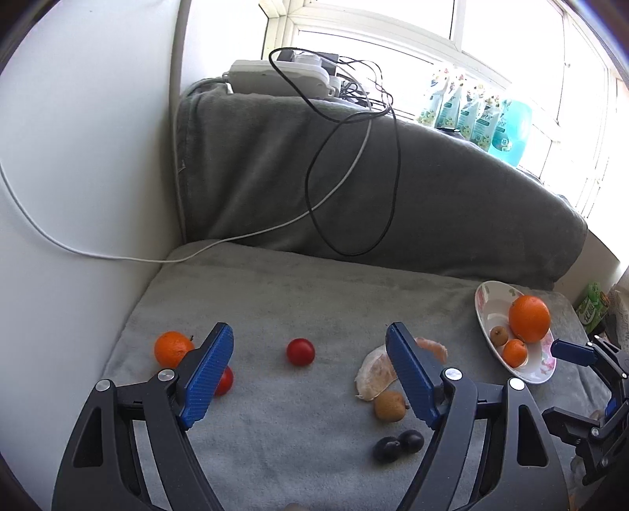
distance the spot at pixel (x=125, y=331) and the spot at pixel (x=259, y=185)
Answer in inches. Roughly 8.9 inches in a straight line.
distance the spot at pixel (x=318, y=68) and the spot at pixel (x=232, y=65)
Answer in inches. Roughly 4.2 inches in a straight line.
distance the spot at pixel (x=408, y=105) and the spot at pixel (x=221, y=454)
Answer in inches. Roughly 33.8 inches in a straight line.
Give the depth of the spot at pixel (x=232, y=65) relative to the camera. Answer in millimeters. Depth: 213 millimeters.
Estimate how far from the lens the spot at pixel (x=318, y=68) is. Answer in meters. 0.226 meters.
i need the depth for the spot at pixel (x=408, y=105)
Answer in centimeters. It's roughly 58.8 centimeters from the lens.
